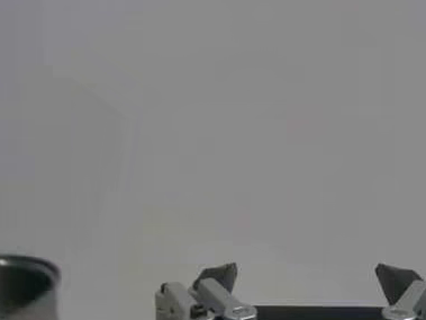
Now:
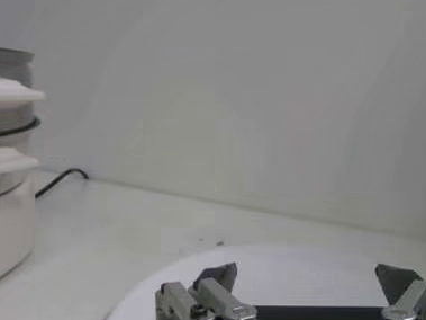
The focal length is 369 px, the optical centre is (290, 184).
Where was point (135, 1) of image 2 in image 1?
[197, 166]
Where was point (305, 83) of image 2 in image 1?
[404, 246]
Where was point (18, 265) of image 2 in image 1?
out of view
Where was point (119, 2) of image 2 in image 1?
[181, 168]
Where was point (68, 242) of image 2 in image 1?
out of view
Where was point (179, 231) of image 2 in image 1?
out of view
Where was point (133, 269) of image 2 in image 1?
out of view
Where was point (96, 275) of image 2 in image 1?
out of view
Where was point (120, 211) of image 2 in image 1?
out of view
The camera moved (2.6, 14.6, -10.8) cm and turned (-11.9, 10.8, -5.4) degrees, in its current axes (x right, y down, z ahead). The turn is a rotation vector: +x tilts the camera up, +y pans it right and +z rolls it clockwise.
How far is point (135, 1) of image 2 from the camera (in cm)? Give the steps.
Same point in image 1: (197, 166)
Lens distortion: small
Without the rotation = (197, 166) rotated by (11.9, -10.8, 5.4) degrees = (119, 70)
Parallax in y = 70 - 1 = 69 px
Pixels from centre = 70 - 184 = -114 px
Depth = (focal length * move down - pixels from centre * move ahead) / parallax = (369 * 14.6 - (-114) * (-10.8)) / 69 = (5387.4 - 1231.2) / 69 = 4156.2 / 69 = 60.2 cm
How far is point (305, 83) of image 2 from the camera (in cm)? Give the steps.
Same point in image 1: (404, 246)
Lens distortion: small
Without the rotation = (404, 246) rotated by (11.9, -10.8, 5.4) degrees = (328, 175)
Parallax in y = 175 - 83 = 92 px
Pixels from centre = 175 - 184 = -9 px
Depth = (focal length * move down - pixels from centre * move ahead) / parallax = (369 * 14.6 - (-9) * (-10.8)) / 92 = (5387.4 - 97.2) / 92 = 5290.2 / 92 = 57.5 cm
